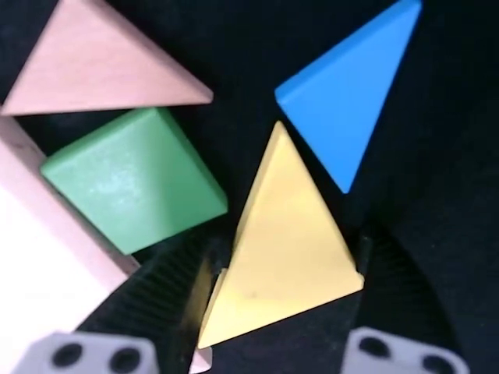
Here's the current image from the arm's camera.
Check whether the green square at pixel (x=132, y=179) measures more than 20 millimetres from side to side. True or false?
True
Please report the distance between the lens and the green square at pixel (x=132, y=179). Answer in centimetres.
8.8
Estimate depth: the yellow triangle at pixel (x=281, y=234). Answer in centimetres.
10.5
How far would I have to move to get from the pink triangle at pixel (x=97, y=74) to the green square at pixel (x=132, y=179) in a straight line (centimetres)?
2.6
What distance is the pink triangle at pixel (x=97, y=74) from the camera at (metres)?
0.073
